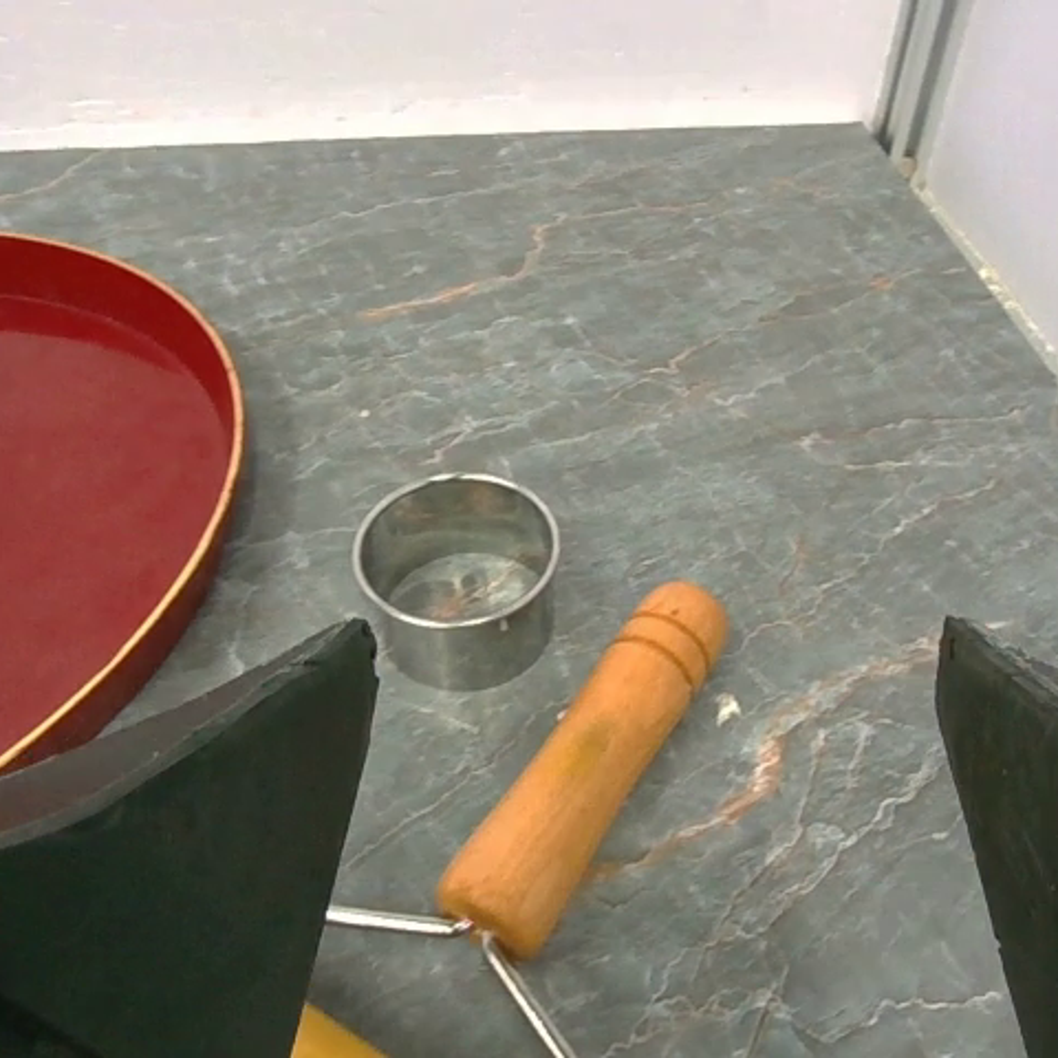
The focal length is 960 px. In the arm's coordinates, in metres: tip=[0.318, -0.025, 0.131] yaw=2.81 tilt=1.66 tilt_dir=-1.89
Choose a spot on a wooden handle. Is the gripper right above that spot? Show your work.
Wooden handle: pixel (514, 871)
Where the gripper would land: (623, 947)
Error right in the image ≈ -0.027 m
Error up in the image ≈ 0.004 m
Image right, in the arm's axes = (cos(yaw), sin(yaw)) = (cos(2.81), sin(2.81)) = (-0.946, 0.326)
Image up, in the arm's axes = (-sin(yaw), cos(yaw)) = (-0.326, -0.946)
Move = error right × image right + error up × image up = -0.027 × (-0.946, 0.326) + 0.004 × (-0.326, -0.946) = (0.024, -0.013) m
Goal = tip + move = (0.318, -0.025) + (0.024, -0.013) = (0.342, -0.038) m
Length of the move = √(0.024² + (-0.013)²) = 0.027 m
Lined up (within 0.02 m)? 0.027 ≥ 0.02, so no
